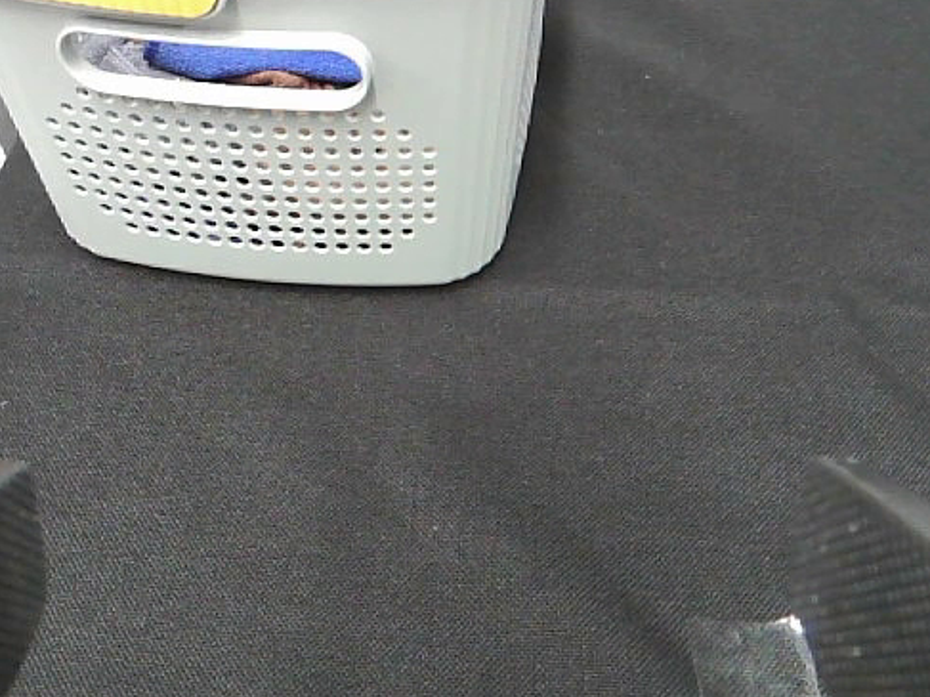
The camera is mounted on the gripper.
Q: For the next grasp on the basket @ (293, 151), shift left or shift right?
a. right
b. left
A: b
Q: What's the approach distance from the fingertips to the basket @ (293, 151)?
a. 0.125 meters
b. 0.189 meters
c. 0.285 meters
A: c
